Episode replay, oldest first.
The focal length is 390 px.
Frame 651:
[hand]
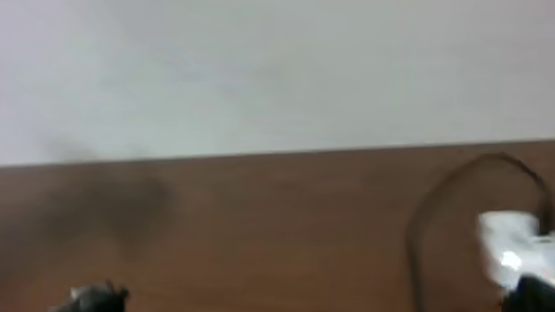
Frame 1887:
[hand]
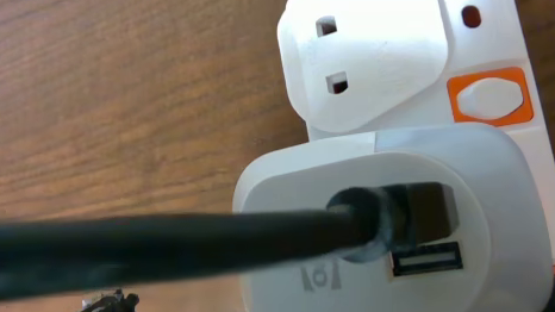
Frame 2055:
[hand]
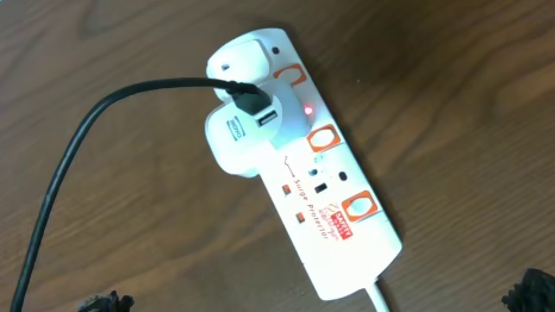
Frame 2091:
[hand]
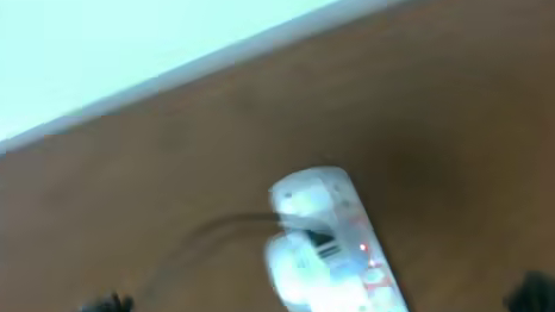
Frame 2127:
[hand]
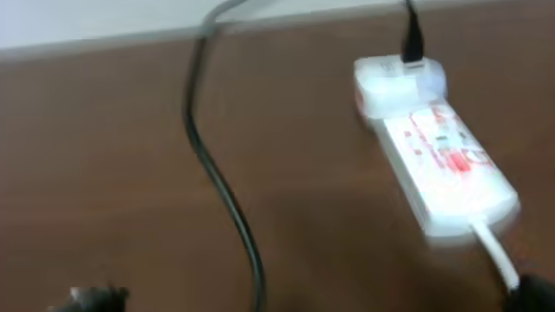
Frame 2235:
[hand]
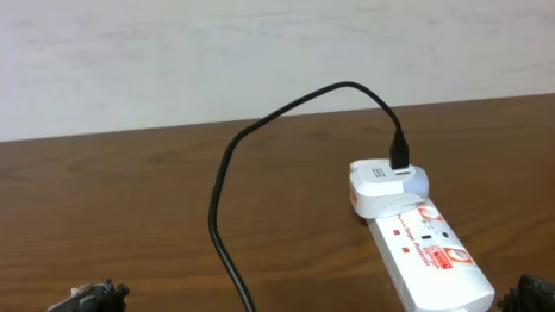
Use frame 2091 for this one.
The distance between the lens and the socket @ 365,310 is 26.8 cm.
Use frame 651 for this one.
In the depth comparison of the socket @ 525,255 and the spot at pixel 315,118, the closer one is the socket @ 525,255.
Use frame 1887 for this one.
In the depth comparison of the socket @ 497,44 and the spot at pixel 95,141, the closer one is the socket @ 497,44.
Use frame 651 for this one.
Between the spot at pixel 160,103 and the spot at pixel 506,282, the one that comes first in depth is the spot at pixel 506,282.
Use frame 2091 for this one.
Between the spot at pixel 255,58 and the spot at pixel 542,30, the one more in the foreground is the spot at pixel 542,30.
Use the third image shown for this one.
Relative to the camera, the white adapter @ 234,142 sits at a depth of 25.4 cm.
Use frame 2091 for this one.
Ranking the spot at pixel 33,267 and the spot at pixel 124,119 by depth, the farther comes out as the spot at pixel 124,119.
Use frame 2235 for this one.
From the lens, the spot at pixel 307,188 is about 44.0 cm away.
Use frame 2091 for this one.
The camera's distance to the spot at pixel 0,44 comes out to 41.1 cm.
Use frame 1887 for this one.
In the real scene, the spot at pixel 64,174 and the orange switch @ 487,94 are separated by 18.9 cm, point to point.
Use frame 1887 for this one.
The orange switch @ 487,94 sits 10.1 cm from the camera.
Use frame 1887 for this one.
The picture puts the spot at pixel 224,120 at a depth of 16.3 cm.
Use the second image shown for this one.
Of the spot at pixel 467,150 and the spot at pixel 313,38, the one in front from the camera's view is the spot at pixel 467,150.
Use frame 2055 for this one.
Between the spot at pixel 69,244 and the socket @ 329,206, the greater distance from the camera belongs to the spot at pixel 69,244.
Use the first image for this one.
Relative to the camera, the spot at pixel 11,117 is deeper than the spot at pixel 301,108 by 12.6 cm.
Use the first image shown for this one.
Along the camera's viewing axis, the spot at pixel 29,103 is 71.3 cm out.
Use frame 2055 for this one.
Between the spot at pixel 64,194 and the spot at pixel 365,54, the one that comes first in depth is the spot at pixel 365,54.
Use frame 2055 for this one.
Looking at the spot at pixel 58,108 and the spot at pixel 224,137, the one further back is the spot at pixel 58,108.
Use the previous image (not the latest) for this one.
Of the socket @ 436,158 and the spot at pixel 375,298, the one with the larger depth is the socket @ 436,158.
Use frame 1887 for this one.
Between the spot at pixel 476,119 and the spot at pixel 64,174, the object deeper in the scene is the spot at pixel 64,174.
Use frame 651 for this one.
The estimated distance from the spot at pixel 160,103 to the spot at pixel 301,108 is 23.6 cm.
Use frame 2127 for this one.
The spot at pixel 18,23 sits 55.1 cm from the camera.
